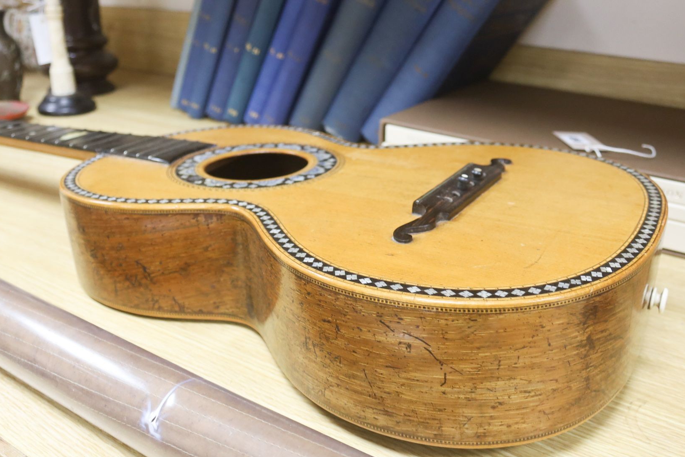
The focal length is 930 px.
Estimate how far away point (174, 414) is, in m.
0.715
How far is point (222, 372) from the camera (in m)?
0.856
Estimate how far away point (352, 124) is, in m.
1.289
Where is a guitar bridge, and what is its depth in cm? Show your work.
Position in the image: (451, 197)
Endpoints: (393, 239), (506, 159)
Span in the image = sqrt((506 - 393)**2 + (239 - 159)**2) = 138 px
Real span ~ 12.6 cm
Distance = focal length * real span / span in the image = 930 * 12.6 / 138 = 84.9 cm
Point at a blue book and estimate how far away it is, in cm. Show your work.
Position in the image: (183, 59)
Endpoints: (172, 107), (195, 9)
Span in the image = sqrt((195 - 172)**2 + (107 - 9)**2) = 101 px
Real span ~ 16.1 cm
Distance = focal length * real span / span in the image = 930 * 16.1 / 101 = 148.2 cm
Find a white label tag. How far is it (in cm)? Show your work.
Position in the image: (579, 140)
Endpoints: (553, 133), (603, 146)
Span in the image = sqrt((603 - 553)**2 + (146 - 133)**2) = 52 px
Real span ~ 6.1 cm
Distance = focal length * real span / span in the image = 930 * 6.1 / 52 = 109.1 cm
